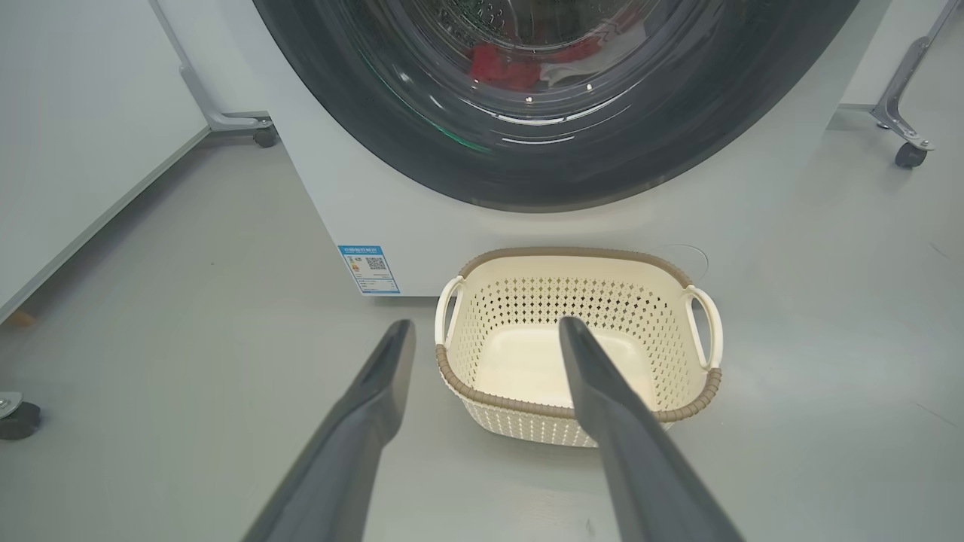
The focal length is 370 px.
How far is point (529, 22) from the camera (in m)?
0.36
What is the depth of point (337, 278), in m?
0.68
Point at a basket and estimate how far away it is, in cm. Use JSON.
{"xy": [520, 287], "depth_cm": 51.3}
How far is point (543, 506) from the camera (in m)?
0.41
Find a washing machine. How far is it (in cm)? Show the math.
Location: (497, 123)
Endpoints: (288, 151), (813, 151)
Size in the image = 813 - 288 = 525 px
Actual size ~ 56.0 cm
Depth = focal length * actual size / size in the image = 370 * 56.0 / 525 = 39.5 cm
